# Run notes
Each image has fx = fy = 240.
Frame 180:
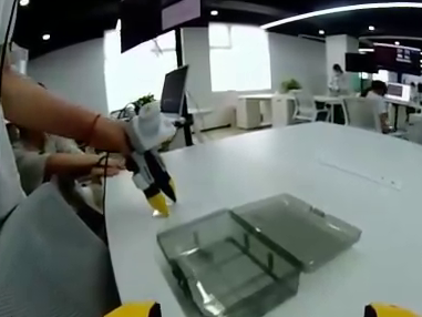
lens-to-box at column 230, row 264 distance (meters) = 0.28
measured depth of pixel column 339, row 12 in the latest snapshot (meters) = 4.11
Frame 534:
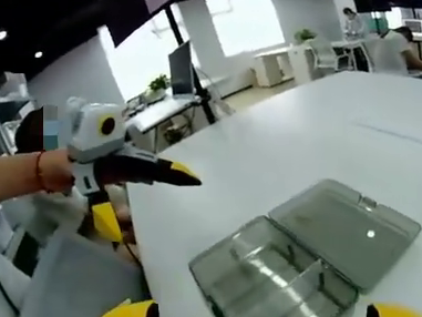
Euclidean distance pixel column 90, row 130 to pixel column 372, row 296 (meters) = 0.36
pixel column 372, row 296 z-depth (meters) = 0.16
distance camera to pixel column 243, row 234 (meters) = 0.27
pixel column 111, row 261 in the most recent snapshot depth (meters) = 0.32
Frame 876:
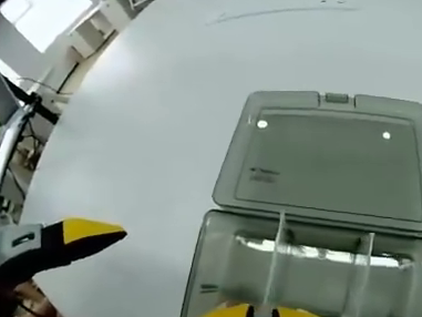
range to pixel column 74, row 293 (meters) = 0.25
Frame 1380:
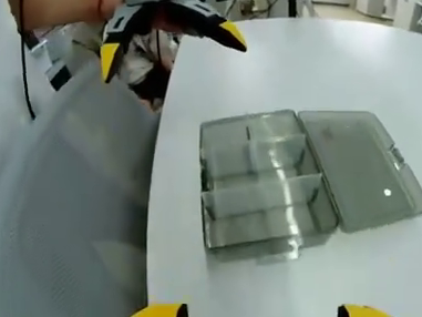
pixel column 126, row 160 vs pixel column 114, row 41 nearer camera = pixel column 114, row 41
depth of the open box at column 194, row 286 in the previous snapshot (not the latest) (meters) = 0.14
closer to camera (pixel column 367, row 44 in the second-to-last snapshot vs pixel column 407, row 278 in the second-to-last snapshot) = pixel column 407, row 278 in the second-to-last snapshot
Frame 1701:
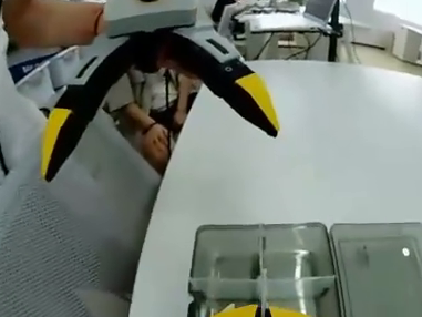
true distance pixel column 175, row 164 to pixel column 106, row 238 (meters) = 0.15
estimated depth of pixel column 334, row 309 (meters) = 0.13
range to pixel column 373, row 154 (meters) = 0.29
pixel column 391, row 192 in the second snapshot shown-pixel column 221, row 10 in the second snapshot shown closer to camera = pixel column 391, row 192 in the second snapshot shown
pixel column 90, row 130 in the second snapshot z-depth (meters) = 0.26
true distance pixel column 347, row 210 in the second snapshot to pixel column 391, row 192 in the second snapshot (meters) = 0.10
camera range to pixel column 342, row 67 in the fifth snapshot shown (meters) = 0.60
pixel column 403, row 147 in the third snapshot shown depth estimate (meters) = 0.13
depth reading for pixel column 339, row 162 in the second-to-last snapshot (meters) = 0.23
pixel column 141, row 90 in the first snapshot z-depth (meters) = 4.79
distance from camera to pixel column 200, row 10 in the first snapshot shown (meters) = 0.79
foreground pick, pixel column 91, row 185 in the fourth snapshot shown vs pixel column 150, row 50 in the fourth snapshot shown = pixel column 91, row 185 in the fourth snapshot shown
